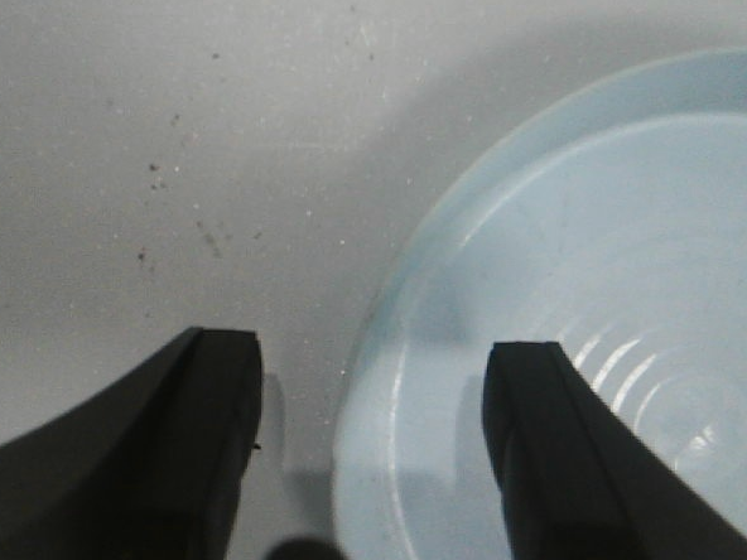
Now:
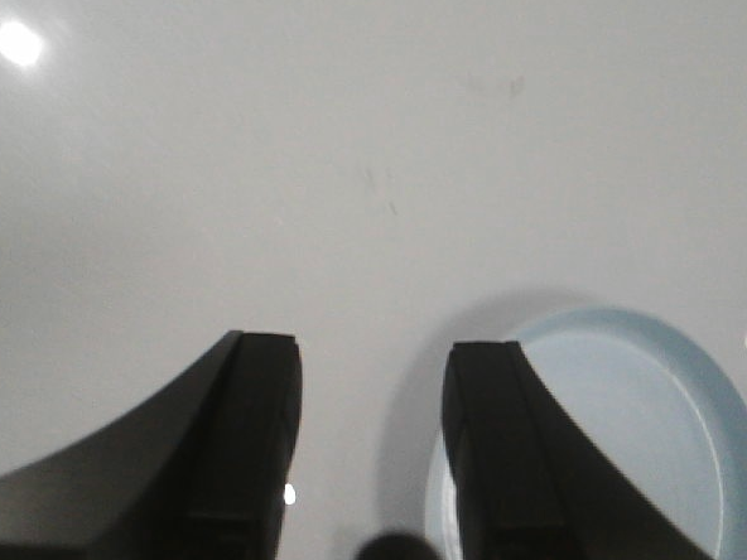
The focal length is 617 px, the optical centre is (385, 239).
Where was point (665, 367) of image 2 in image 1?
out of view
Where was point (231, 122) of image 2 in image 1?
out of view
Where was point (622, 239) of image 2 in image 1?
out of view
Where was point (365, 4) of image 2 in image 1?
out of view
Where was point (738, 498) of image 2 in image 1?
out of view
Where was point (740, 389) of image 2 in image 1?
out of view
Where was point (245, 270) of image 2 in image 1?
out of view
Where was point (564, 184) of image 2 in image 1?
out of view
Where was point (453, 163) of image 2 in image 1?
out of view
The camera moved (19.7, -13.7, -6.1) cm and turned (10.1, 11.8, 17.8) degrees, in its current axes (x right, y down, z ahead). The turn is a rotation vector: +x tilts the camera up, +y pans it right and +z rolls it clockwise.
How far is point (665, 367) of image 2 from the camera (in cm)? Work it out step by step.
In image 1: out of view, so can't triangulate
Estimated depth ≈ 32.4 cm
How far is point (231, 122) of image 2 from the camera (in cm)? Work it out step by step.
In image 1: out of view, so can't triangulate
Estimated depth ≈ 27.9 cm
